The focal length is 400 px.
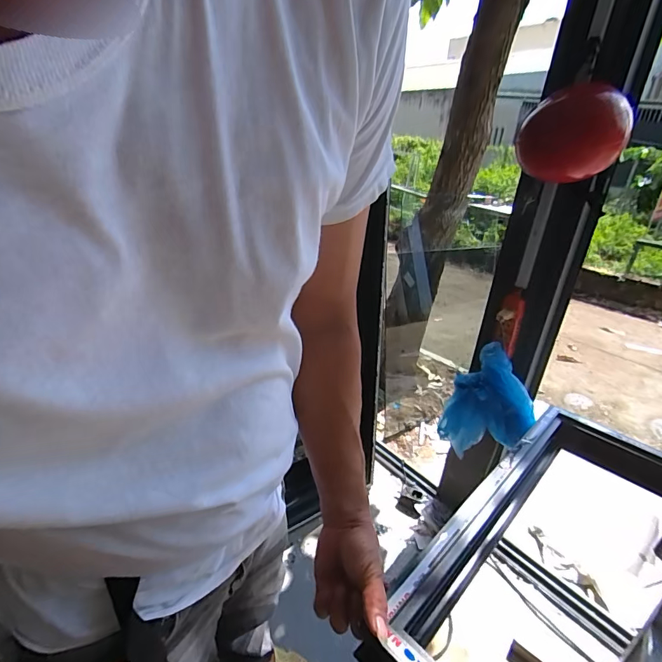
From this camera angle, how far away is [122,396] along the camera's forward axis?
0.202 meters

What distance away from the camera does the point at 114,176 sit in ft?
0.547

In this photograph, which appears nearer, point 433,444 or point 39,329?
point 39,329

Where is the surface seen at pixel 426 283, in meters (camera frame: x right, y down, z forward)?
(0.510, -0.256, 2.114)

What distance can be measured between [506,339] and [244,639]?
965 millimetres

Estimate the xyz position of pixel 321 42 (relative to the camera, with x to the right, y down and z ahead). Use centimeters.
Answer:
(-0.5, -14.6, 20.1)

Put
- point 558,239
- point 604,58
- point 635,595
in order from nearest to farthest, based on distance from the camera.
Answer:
point 604,58, point 558,239, point 635,595

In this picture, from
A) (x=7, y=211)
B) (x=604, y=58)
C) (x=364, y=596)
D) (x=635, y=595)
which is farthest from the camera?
(x=635, y=595)

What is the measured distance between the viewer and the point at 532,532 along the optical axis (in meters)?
1.489

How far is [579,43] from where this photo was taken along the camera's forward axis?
0.886m

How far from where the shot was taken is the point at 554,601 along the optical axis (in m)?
1.216

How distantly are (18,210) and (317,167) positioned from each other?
5.39 inches

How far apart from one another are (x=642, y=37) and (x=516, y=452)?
3.068 ft

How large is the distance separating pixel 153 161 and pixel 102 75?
0.034 m

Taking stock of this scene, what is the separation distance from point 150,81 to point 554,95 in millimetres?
1094

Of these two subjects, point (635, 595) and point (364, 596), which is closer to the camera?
point (364, 596)

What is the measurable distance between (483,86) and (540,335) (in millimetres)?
1407

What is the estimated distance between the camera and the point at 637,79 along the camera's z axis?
0.888m

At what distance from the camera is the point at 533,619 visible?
117.2 cm

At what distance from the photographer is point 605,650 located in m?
1.073

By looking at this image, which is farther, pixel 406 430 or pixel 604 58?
pixel 406 430

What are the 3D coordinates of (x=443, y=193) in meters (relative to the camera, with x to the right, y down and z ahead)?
(0.580, -0.707, 2.038)

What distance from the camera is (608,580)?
1.241 meters
